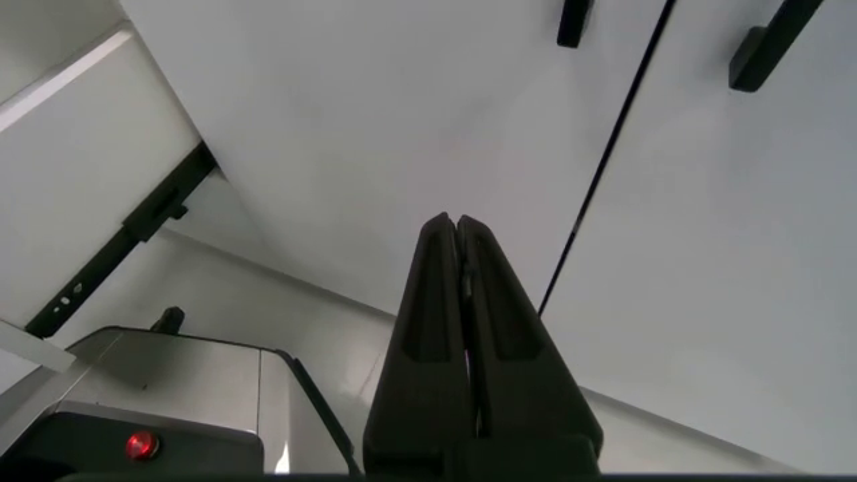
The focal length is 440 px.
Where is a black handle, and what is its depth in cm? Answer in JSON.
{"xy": [766, 44], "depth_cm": 16.4}
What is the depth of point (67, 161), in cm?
35.2
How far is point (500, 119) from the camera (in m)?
0.26
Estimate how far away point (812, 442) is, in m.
0.41
